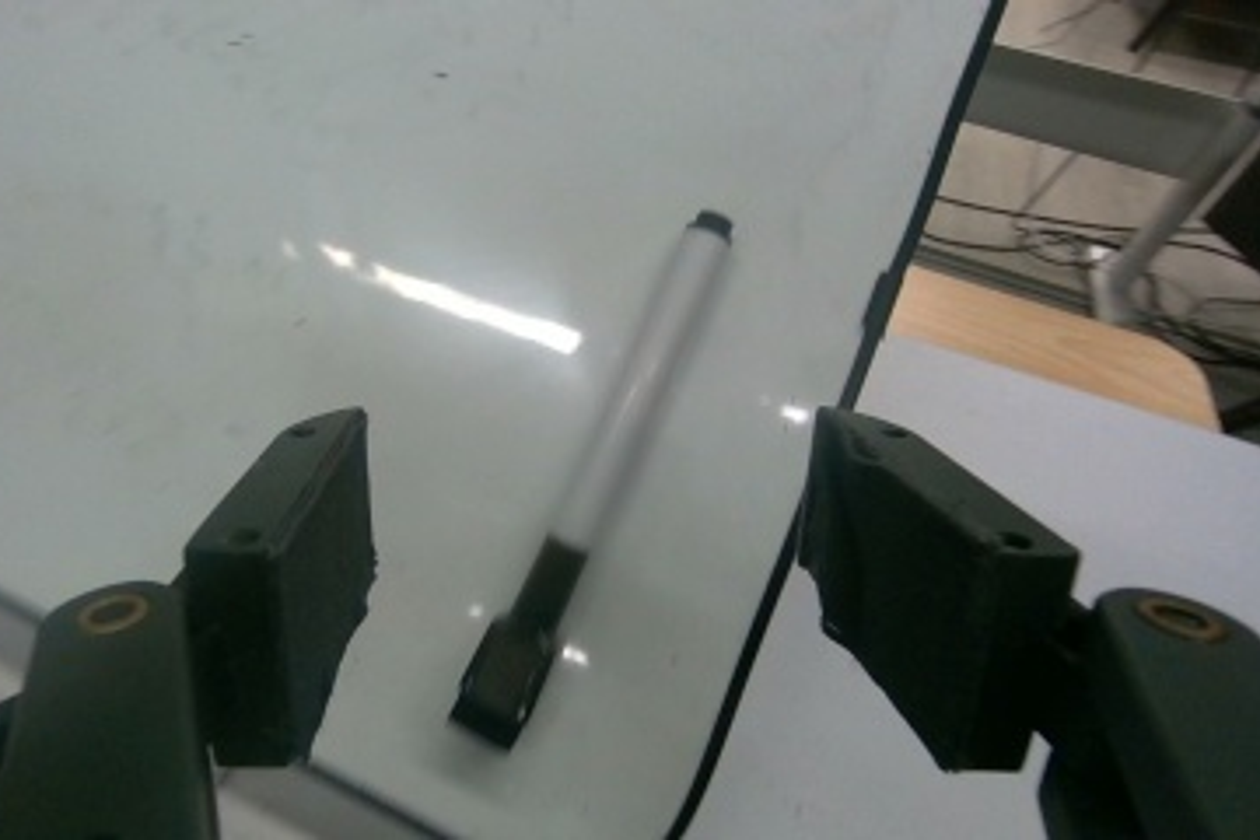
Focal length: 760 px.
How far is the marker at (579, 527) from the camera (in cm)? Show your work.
Real size ≈ 12.2 cm
Edge pixels: (477, 734), (730, 223)
Apparent size = √((730 - 477)² + (734 - 223)²) = 570 px
Distance from the camera = focal length · real size / apparent size = 760 · 12.2 / 570 = 16.3 cm
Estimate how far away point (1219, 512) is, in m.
0.30
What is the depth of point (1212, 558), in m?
0.28
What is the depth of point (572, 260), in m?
0.17
